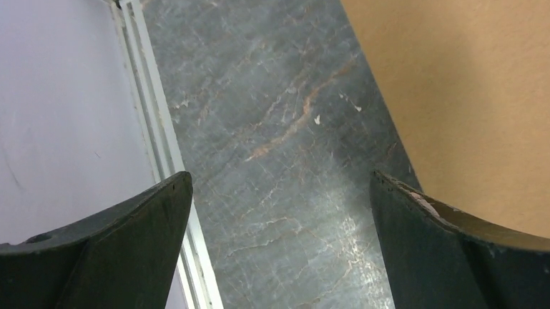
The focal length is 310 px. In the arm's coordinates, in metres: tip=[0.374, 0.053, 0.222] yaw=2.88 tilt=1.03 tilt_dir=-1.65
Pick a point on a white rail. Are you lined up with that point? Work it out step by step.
White rail: pixel (146, 109)
Going straight down, the gripper lands at: (336, 175)
Offset right in the picture: about -0.263 m
Offset up in the picture: about 0.095 m
Picture right, in the arm's axes = (cos(yaw), sin(yaw)) = (cos(2.88), sin(2.88)) = (-0.966, 0.259)
Picture up, in the arm's axes = (-sin(yaw), cos(yaw)) = (-0.259, -0.966)
Move = offset right * picture right + offset up * picture up = -0.263 * (-0.966, 0.259) + 0.095 * (-0.259, -0.966) = (0.229, -0.160) m
New position = tip + move = (0.374, 0.053) + (0.229, -0.160) = (0.603, -0.107) m
Length of the move = sqrt(0.229^2 + (-0.160)^2) = 0.279 m
Lined up (within 0.02 m)? 0.279 >= 0.02, so no
